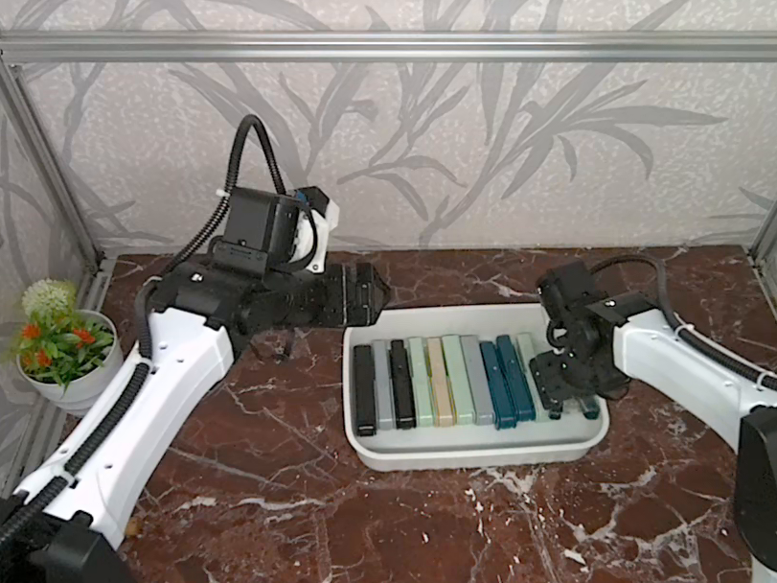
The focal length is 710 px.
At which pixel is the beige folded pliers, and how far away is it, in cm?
(444, 410), 99.1 cm
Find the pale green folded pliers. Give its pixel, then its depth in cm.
(453, 348), 106.0 cm
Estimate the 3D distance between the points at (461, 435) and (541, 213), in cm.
44.4
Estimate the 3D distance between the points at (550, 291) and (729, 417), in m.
0.285
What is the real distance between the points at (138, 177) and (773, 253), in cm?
109.3
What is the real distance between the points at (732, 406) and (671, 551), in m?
0.416
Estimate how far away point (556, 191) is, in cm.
118.4
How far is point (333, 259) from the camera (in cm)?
123.2
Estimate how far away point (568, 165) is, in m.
1.148
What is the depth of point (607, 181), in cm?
117.5
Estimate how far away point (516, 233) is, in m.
1.256
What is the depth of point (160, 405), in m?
0.504
